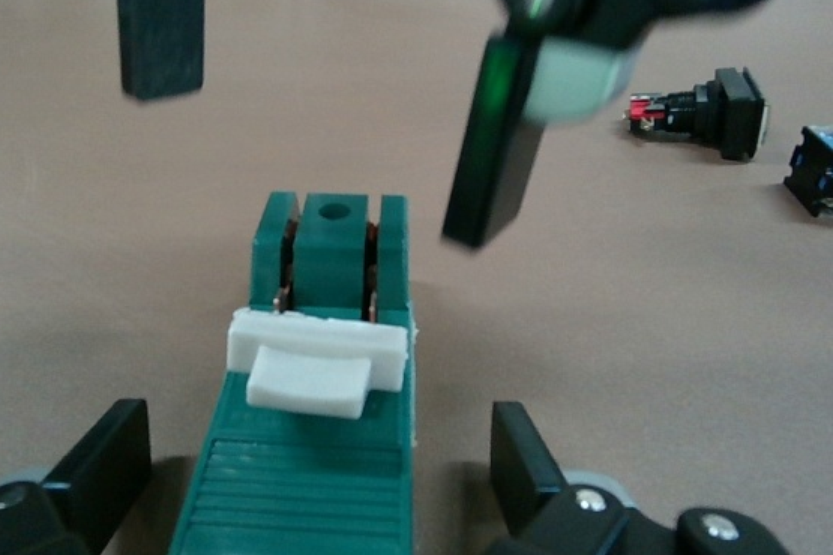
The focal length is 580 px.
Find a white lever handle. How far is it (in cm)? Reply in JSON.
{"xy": [317, 359], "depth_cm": 12.1}
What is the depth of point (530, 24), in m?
0.107
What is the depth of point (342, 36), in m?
0.495
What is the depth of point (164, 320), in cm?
19.7
